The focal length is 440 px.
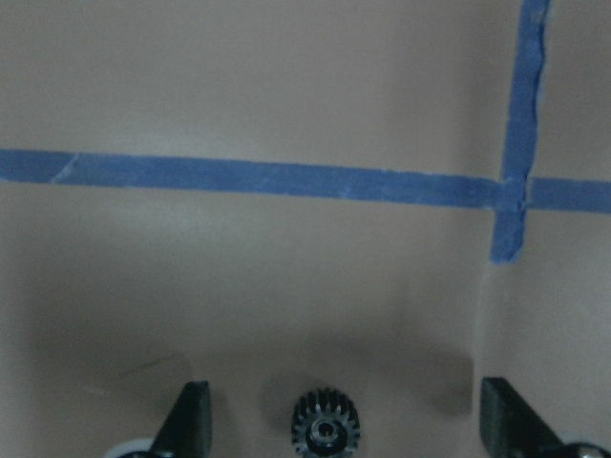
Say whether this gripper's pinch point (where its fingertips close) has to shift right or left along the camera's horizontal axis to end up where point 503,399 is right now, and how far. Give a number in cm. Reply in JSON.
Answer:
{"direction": "right", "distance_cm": 4.4}

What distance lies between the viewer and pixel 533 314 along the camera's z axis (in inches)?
5.69

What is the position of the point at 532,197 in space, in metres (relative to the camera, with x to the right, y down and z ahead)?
(0.070, -0.010, 0.139)

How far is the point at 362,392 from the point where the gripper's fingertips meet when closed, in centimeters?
1.3

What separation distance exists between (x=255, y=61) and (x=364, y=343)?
0.10 metres

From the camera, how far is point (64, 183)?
13.9 centimetres

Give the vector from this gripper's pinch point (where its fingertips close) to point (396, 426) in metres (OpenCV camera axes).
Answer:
(0.018, 0.009, -0.010)

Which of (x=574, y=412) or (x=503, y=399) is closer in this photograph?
(x=503, y=399)

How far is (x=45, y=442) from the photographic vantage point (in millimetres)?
152

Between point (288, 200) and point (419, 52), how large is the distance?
60mm

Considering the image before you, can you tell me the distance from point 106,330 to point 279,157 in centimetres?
8.0

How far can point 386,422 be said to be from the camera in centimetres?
15.0

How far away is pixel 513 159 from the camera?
0.14 m

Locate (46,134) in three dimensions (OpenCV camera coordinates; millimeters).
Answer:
(-81, -30, 137)

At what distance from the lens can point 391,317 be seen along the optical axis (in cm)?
14.5

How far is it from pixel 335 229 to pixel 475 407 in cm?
7.7

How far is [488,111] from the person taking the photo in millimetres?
136

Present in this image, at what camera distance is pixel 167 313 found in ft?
0.48

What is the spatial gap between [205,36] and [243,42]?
0.01m

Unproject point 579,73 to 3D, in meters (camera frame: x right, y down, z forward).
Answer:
(0.082, -0.048, 0.134)

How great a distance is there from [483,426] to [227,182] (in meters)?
0.11

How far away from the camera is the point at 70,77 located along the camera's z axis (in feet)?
0.44
